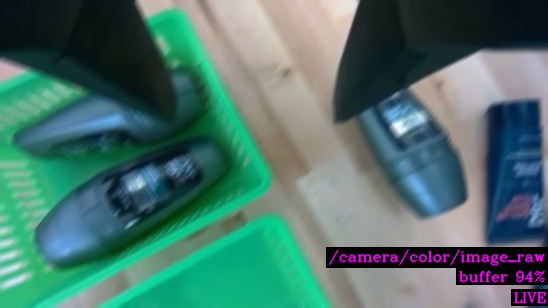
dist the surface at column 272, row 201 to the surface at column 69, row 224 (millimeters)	118
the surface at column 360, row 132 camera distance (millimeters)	206
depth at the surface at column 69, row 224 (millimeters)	146
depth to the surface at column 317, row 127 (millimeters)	205
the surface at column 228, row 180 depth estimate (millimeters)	188
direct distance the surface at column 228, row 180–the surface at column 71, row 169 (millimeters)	104
